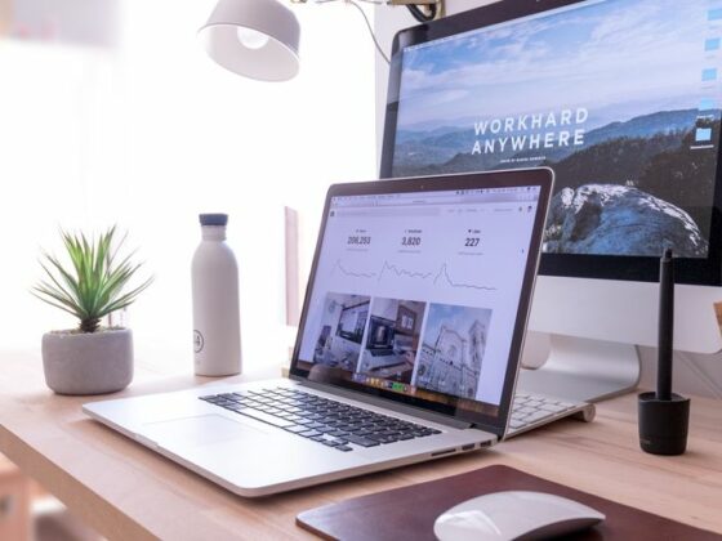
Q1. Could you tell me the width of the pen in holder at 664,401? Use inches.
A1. 1.5

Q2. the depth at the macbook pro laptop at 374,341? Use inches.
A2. 46.8

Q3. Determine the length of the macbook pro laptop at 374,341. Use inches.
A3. 16.6

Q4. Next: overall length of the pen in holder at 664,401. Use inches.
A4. 6.8

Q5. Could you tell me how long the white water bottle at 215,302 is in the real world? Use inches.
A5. 7.1

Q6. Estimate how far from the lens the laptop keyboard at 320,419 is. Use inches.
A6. 43.4

